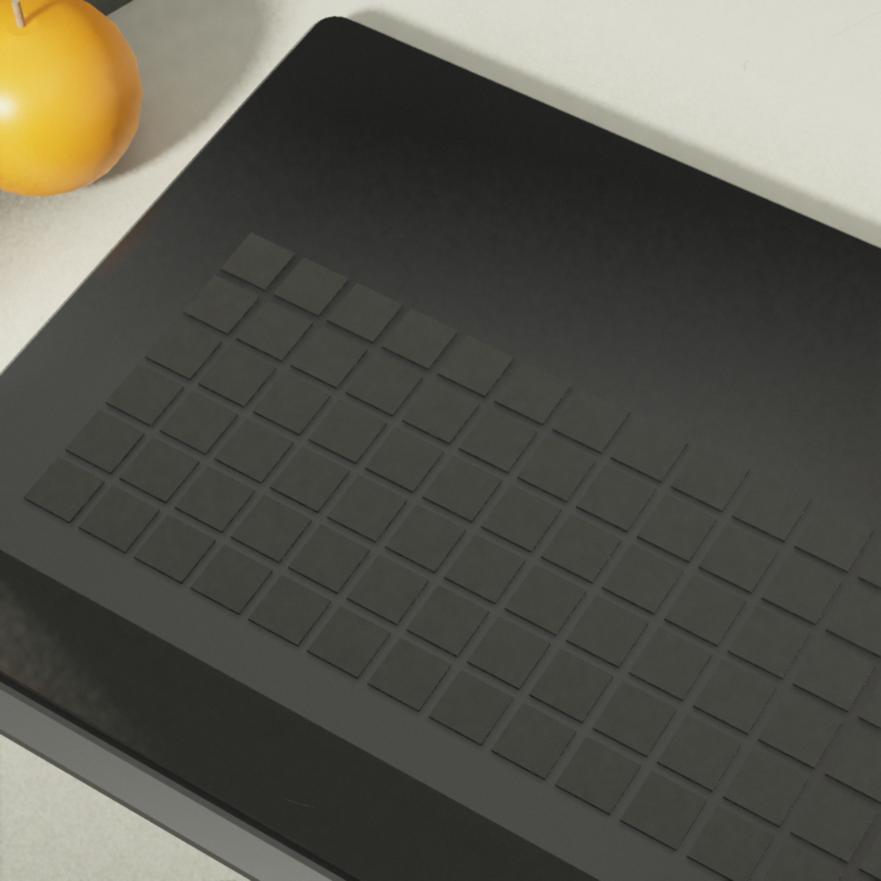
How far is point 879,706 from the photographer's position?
0.610 metres

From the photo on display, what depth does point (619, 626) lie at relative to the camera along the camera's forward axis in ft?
2.054

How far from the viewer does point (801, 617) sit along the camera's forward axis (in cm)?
62.6

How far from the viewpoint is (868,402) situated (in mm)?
667

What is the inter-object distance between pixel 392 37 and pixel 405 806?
1.012 ft

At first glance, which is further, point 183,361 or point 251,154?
point 251,154

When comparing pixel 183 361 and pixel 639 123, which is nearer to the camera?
pixel 183 361

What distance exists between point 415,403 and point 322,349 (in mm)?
34

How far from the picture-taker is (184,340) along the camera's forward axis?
2.252 ft

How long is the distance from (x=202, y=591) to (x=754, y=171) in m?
0.225

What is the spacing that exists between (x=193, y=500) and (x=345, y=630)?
0.198ft

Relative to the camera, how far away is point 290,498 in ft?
2.146

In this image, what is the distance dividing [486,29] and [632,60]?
4.9cm

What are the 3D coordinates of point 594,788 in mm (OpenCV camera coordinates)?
(39, 88, 599)

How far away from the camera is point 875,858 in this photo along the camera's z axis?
1.921ft

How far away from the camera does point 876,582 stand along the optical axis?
2.071 feet

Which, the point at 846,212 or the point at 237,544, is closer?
the point at 237,544

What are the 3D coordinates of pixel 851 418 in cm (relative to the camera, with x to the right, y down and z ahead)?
(11.5, -0.6, 66.4)

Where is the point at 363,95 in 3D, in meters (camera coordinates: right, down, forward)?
(-0.024, -0.108, 0.741)

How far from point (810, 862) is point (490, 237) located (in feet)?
0.717

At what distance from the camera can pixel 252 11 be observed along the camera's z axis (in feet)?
2.563
